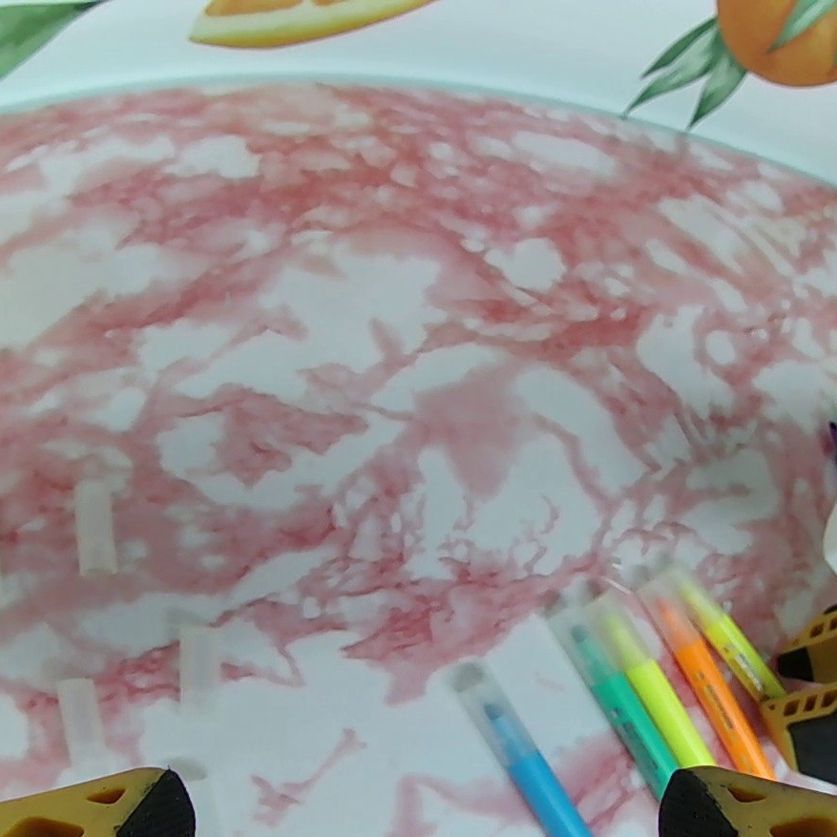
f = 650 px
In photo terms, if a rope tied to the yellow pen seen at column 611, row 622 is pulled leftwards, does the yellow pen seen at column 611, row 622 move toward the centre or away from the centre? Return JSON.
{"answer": "toward the centre"}
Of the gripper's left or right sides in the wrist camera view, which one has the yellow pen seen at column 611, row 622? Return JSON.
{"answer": "right"}
